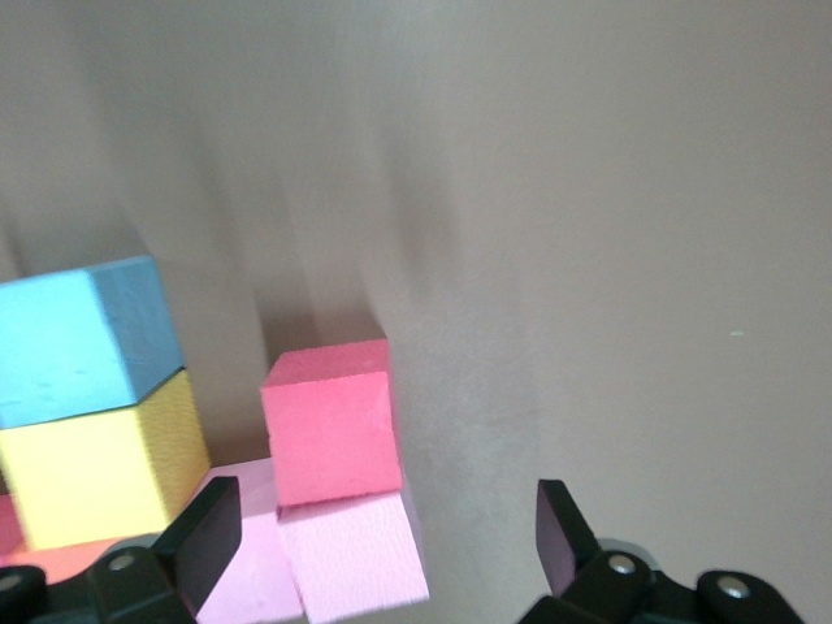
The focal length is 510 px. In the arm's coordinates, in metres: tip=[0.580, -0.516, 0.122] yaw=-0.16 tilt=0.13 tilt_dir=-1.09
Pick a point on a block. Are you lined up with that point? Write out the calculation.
Block: at (87, 338)
Spot straight below the gripper: (385, 435)
Error right in the picture: about -0.130 m
Error up in the picture: about 0.044 m
Picture right, in the arm's axes = (cos(yaw), sin(yaw)) = (cos(-0.16), sin(-0.16)) = (0.987, -0.159)
Picture up, in the arm's axes = (-sin(yaw), cos(yaw)) = (0.159, 0.987)
Move = error right * picture right + error up * picture up = -0.130 * (0.987, -0.159) + 0.044 * (0.159, 0.987) = (-0.121, 0.064) m
Target = tip + move = (0.580, -0.516) + (-0.121, 0.064) = (0.459, -0.452) m
Distance to move = sqrt((-0.121)^2 + 0.064^2) = 0.137 m
Lined up (within 0.02 m)? 0.137 >= 0.02, so no
